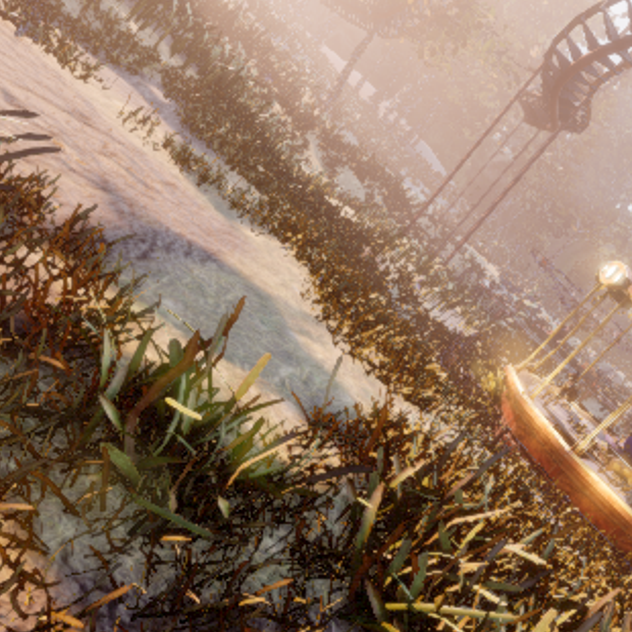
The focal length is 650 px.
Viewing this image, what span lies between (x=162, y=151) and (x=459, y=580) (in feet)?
28.6

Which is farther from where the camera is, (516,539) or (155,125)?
(155,125)

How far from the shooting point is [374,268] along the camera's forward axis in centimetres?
1902

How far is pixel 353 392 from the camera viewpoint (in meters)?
8.11

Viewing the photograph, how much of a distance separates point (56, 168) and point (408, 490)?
5.17 meters

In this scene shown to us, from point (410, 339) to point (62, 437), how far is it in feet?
30.2

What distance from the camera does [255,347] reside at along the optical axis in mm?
7333

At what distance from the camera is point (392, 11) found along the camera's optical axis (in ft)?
137

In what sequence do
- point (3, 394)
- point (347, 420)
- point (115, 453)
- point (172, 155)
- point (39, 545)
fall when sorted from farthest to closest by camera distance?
1. point (172, 155)
2. point (347, 420)
3. point (3, 394)
4. point (115, 453)
5. point (39, 545)

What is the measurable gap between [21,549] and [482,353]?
19.5 metres

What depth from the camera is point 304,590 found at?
425 centimetres

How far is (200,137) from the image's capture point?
13.9 metres

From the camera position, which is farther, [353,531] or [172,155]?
[172,155]

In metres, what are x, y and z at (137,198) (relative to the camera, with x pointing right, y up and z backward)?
(-2.08, 1.38, -8.77)

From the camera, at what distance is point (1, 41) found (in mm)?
10349

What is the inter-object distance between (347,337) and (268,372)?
2.22 metres

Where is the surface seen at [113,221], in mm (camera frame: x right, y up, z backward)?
(-2083, 963, -7684)

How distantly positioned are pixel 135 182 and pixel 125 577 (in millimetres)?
6490

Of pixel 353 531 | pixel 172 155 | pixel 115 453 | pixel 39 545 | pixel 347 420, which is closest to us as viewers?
pixel 39 545

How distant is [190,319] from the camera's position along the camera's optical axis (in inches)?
271

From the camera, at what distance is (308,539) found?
4966mm

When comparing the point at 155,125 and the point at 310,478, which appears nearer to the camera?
the point at 310,478

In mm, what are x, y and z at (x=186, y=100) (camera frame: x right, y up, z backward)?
(-2587, 4525, -15383)
